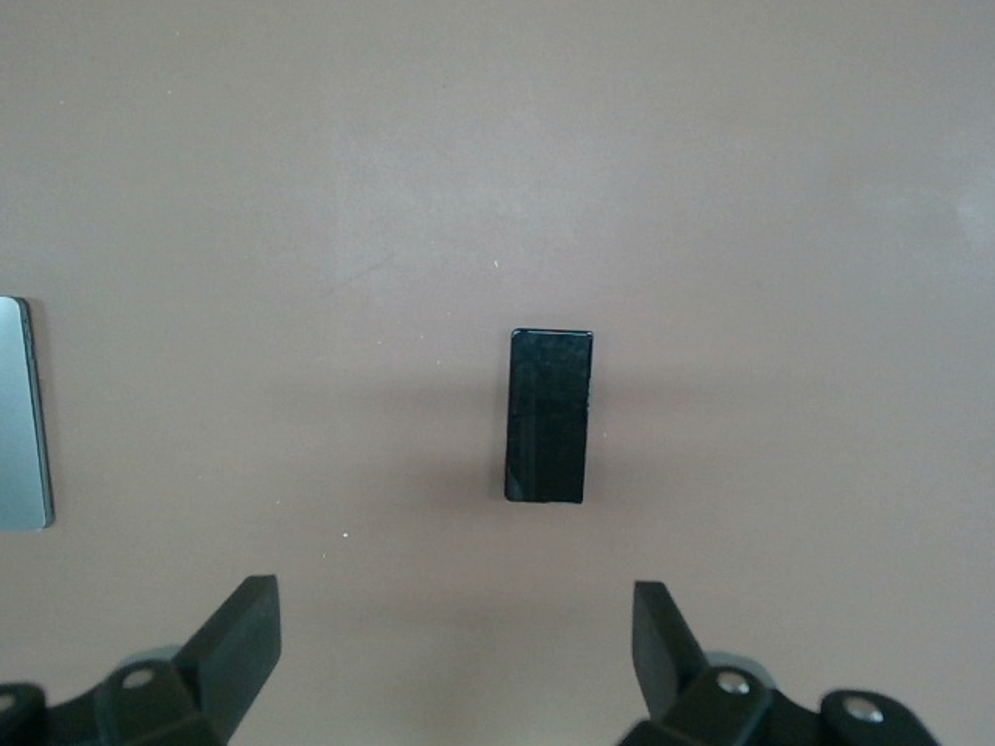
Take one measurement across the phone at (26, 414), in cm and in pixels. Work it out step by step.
Real size: about 20.4 cm
Endpoints: (26, 303), (26, 529)
Size in the image = 529 - 303 = 226 px
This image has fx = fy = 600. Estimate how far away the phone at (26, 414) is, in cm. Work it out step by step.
Depth = focal length * real size / size in the image = 600 * 20.4 / 226 = 54.2 cm
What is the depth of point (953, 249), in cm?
52.9
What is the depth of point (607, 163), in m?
0.514
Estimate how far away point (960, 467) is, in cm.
56.0
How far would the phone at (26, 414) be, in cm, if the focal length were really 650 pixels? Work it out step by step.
Depth = focal length * real size / size in the image = 650 * 20.4 / 226 = 58.7 cm
